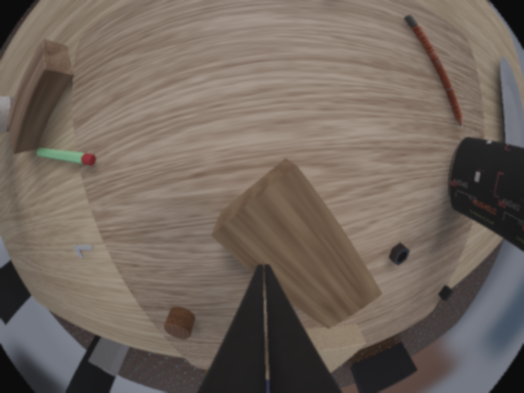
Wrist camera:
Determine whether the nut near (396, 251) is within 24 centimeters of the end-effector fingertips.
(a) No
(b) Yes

(b) Yes

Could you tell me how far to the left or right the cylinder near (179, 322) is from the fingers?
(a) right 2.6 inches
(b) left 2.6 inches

(b) left 2.6 inches

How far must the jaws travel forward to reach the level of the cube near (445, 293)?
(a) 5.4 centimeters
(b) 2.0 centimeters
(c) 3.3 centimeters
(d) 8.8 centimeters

(b) 2.0 centimeters

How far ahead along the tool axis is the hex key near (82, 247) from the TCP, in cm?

2.2 centimeters

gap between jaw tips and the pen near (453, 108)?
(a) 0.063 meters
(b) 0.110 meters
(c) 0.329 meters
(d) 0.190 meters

(d) 0.190 meters

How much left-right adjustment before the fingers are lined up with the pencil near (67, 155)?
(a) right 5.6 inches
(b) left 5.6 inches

(b) left 5.6 inches

